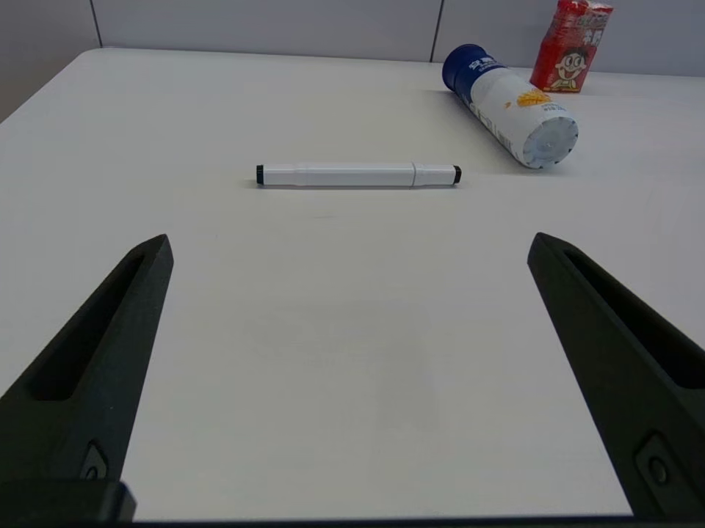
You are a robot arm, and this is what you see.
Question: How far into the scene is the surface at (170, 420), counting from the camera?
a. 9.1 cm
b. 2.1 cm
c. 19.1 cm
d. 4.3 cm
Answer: c

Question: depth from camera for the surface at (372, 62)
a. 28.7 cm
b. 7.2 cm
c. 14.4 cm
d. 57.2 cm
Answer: d

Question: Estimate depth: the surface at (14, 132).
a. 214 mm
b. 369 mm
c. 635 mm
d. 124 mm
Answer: b

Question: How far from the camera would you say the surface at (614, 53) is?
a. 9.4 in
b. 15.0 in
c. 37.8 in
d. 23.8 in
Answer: d

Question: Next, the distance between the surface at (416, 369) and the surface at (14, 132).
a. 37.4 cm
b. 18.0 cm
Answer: a

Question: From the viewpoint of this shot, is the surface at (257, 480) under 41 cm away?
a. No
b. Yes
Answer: b

